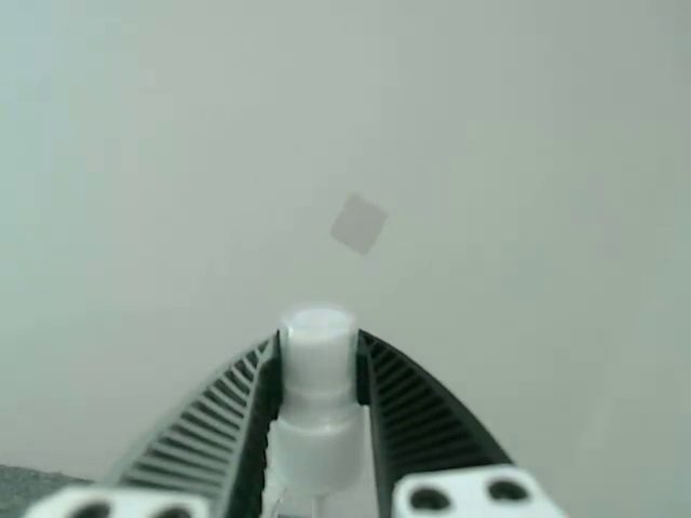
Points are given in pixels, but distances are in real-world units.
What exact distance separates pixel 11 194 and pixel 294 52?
0.932 ft

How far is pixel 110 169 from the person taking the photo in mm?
455

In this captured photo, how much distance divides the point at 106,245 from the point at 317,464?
41.6 cm

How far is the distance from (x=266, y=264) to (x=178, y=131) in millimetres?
150

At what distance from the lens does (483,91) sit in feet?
1.601

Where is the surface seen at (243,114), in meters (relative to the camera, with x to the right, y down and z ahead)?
(-0.096, -0.139, 0.458)

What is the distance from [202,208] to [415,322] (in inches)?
10.02

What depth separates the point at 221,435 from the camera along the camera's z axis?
8.9 cm

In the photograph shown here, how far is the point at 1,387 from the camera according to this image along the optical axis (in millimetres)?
469

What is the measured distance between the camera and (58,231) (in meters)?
0.455

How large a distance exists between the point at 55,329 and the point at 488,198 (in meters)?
0.455

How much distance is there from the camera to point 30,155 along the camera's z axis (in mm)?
433

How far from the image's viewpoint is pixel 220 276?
491mm

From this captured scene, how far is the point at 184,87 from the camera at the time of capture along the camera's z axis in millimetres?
443

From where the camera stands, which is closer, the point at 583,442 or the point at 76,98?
the point at 76,98

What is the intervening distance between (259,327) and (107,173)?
8.08 inches

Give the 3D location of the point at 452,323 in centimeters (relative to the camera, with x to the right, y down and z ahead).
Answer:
(12.1, 6.7, 54.8)

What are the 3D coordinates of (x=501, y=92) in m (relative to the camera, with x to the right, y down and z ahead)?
(0.156, -0.172, 0.491)

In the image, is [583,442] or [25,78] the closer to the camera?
[25,78]

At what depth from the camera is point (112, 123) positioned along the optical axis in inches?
17.45
